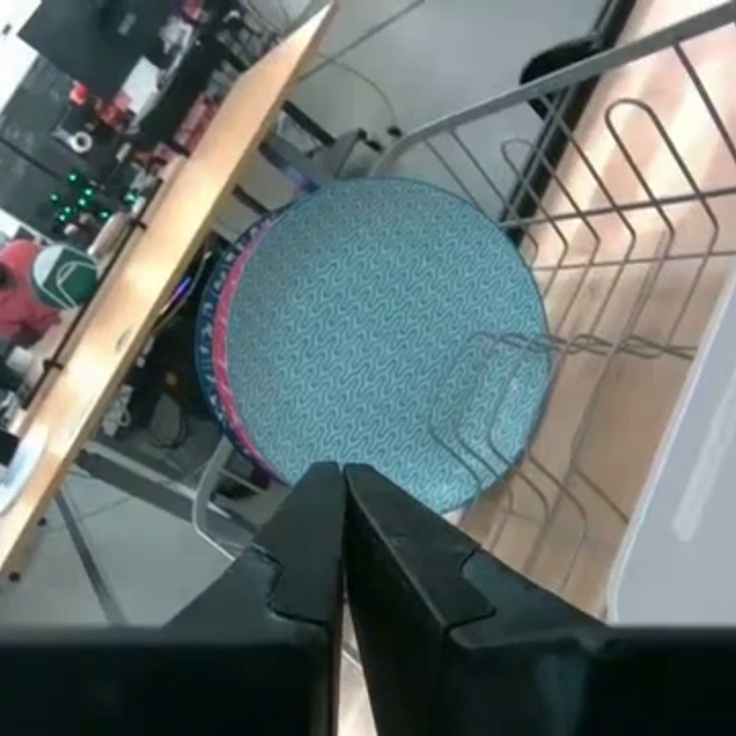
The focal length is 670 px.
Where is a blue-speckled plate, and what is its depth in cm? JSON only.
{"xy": [379, 326], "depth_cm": 41.5}
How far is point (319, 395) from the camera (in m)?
0.405
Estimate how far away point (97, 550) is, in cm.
325.6
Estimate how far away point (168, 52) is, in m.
2.707
